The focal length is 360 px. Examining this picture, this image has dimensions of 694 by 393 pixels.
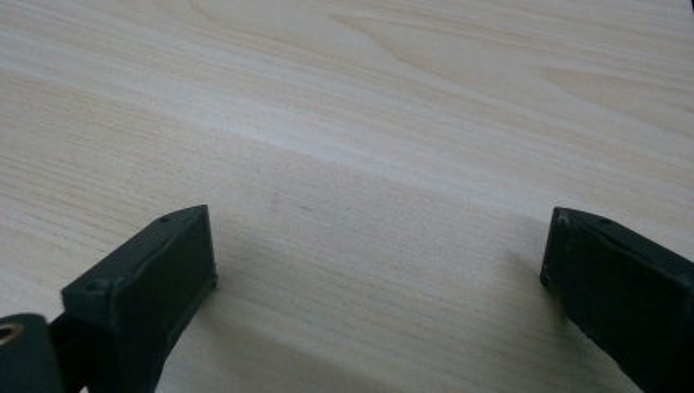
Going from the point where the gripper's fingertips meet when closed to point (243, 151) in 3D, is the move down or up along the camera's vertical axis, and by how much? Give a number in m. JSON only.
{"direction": "up", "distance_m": 0.021}

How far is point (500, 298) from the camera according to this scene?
9.7 centimetres

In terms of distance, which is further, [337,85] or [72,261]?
[337,85]

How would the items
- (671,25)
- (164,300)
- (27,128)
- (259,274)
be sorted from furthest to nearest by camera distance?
(671,25) > (27,128) > (259,274) > (164,300)

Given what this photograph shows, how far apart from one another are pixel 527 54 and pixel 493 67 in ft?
0.056

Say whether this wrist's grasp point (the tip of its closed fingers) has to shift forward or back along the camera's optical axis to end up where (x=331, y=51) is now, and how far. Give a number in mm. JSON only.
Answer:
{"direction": "forward", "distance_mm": 28}

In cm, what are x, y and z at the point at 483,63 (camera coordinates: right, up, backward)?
(5.3, 5.2, -13.8)

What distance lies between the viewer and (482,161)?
0.117 meters

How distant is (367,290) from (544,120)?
8.7 centimetres

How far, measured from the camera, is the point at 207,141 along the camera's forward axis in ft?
0.392

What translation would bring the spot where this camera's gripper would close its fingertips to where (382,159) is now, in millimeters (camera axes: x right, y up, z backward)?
(3, 19, -4)

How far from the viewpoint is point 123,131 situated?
122 mm

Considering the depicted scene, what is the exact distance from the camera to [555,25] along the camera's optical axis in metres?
0.148

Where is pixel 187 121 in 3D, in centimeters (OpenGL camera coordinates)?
(-5.5, 2.6, -12.3)

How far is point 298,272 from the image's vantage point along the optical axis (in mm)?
99

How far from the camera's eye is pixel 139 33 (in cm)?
14.5

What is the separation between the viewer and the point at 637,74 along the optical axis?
0.135 metres

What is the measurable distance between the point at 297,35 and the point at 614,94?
0.123m

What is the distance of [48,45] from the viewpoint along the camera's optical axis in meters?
0.141

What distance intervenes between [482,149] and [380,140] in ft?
0.112

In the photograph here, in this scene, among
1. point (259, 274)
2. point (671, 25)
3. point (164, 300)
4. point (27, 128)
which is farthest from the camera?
point (671, 25)

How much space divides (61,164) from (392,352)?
11.9 cm

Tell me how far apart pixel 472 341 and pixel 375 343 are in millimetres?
25

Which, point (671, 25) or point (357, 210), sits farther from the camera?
point (671, 25)

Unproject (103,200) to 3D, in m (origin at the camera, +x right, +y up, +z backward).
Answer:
(-0.075, -0.001, -0.109)

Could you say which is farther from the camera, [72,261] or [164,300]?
[72,261]

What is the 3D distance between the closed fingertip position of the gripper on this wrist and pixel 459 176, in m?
0.030
